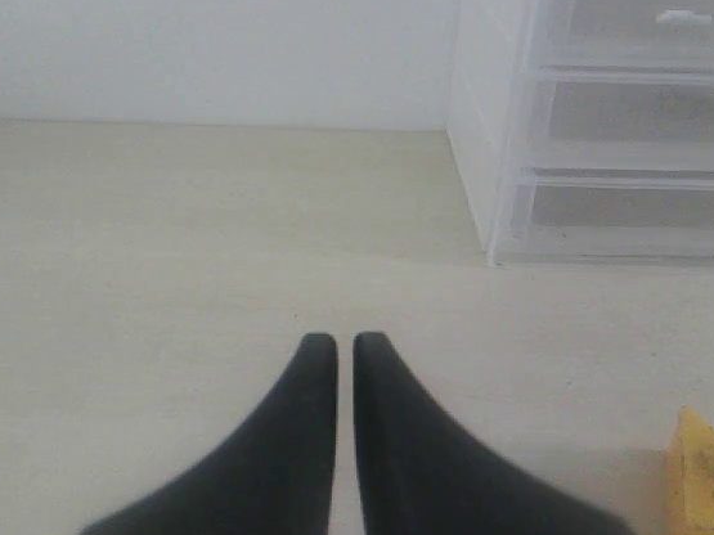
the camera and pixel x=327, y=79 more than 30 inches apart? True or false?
false
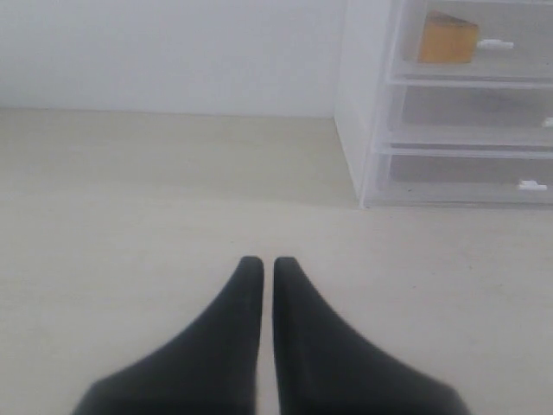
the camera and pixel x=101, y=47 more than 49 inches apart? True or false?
false
